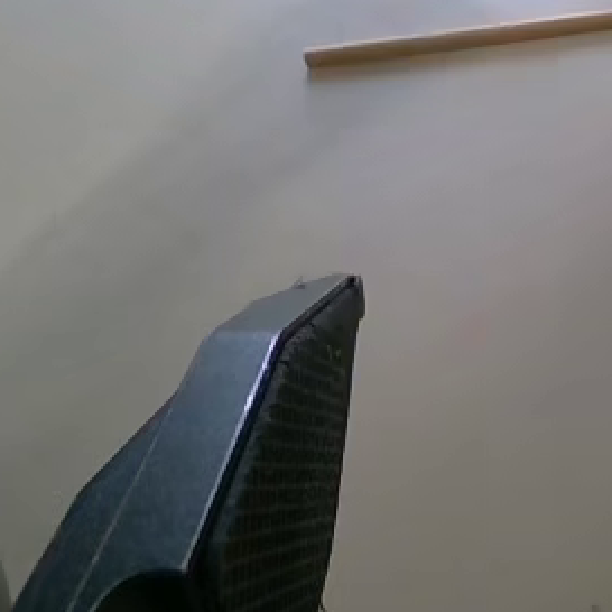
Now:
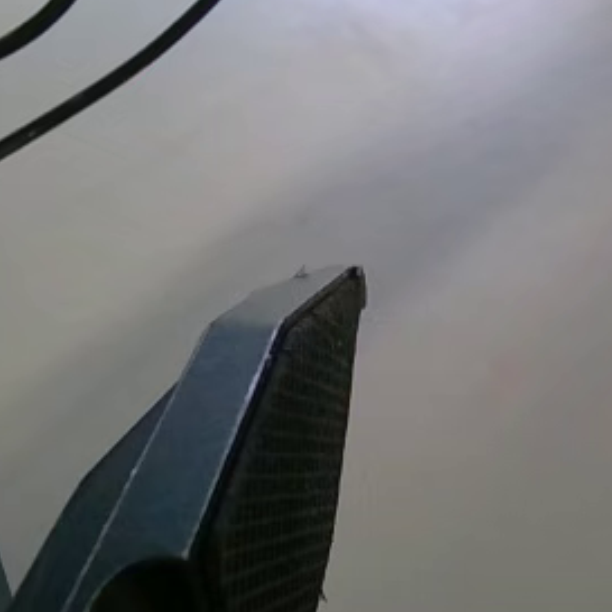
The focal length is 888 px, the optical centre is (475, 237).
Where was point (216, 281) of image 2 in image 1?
[203, 219]
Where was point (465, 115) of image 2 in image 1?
[456, 78]
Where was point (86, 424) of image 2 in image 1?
[69, 344]
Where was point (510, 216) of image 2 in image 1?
[488, 180]
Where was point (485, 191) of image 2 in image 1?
[467, 154]
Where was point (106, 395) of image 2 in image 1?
[90, 318]
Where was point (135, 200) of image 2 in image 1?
[133, 135]
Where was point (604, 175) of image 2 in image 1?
[582, 148]
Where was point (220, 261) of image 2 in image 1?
[209, 200]
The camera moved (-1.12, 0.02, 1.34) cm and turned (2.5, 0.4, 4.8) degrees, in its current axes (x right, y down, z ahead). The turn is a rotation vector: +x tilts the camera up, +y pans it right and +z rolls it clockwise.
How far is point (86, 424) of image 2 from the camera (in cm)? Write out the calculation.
Match in image 1: (69, 344)
Lens distortion: small
Corrected for the turn = (69, 344) rotated by (-2.5, -0.4, -4.8) degrees = (71, 418)
Parallax in x = 71 - 86 = -15 px
Pixels from centre = 71 - 475 = -404 px
Depth = (focal length * move right - pixels from centre * move ahead) / parallax = (888 * (-1.12) - (-404) * 1.34) / (-15) = (-994.56 - (-541.36)) / (-15) = -453.2 / (-15) = 30.2 cm
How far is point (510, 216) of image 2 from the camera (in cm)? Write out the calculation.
Match in image 1: (488, 180)
Lens distortion: small
Corrected for the turn = (488, 180) rotated by (-2.5, -0.4, -4.8) degrees = (479, 218)
Parallax in x = 479 - 510 = -31 px
Pixels from centre = 479 - 475 = 4 px
Depth = (focal length * move right - pixels from centre * move ahead) / parallax = (888 * (-1.12) - 4 * 1.34) / (-31) = (-994.56 - 5.36) / (-31) = -999.92 / (-31) = 32.3 cm
